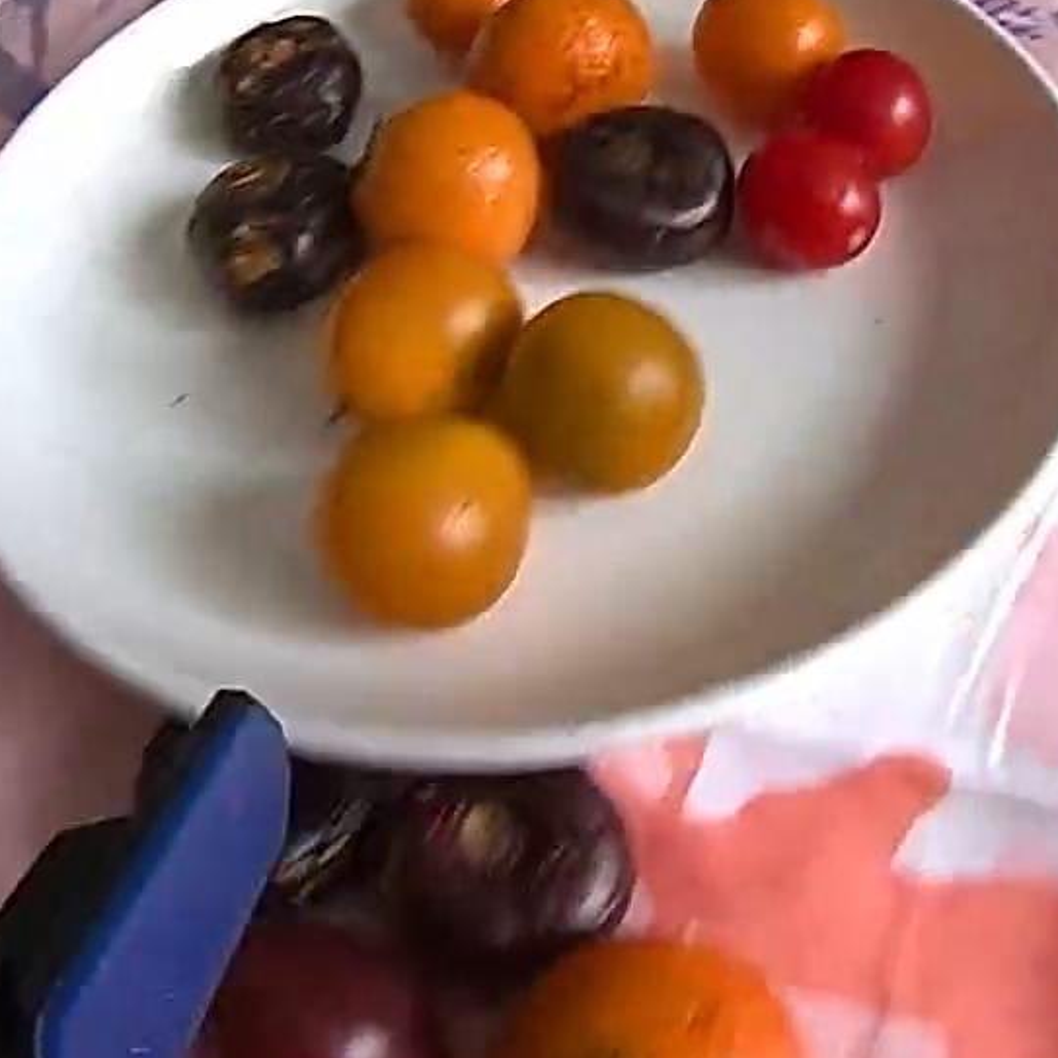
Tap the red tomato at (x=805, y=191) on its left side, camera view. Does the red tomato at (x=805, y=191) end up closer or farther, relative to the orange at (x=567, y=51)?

farther

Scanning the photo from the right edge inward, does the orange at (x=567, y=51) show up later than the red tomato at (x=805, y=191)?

yes

